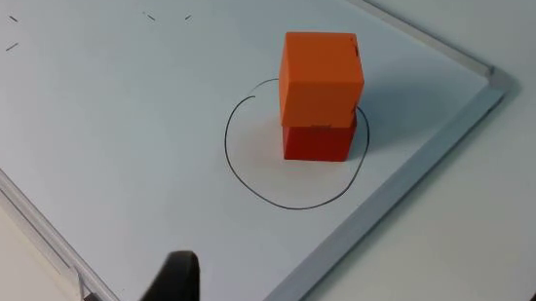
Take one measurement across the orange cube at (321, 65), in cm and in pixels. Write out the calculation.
Physical size ~ 6.6 cm
Edge pixels: (320, 124), (322, 33)
Apparent size = sqrt((322 - 320)**2 + (124 - 33)**2) = 91 px
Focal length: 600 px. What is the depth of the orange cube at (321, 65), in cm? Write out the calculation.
Depth = focal length * physical size / apparent size = 600 * 6.6 / 91 = 43.5 cm
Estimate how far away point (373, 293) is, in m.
0.41
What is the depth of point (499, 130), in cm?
50.9
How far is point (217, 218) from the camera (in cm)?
44.4
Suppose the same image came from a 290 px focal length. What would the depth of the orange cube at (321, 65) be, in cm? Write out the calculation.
Depth = focal length * physical size / apparent size = 290 * 6.6 / 91 = 21.0 cm
